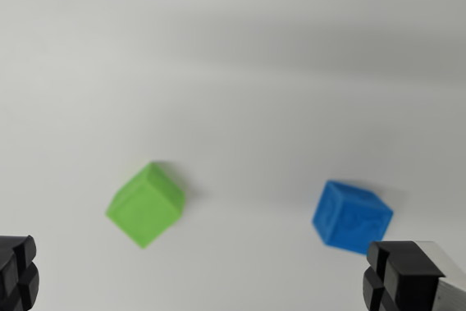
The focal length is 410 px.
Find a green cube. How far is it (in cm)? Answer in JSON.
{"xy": [146, 203], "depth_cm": 41.0}
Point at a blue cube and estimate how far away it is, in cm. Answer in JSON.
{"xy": [350, 216], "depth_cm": 41.5}
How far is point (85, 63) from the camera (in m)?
0.427
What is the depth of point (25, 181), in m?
0.456
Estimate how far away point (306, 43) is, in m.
0.425
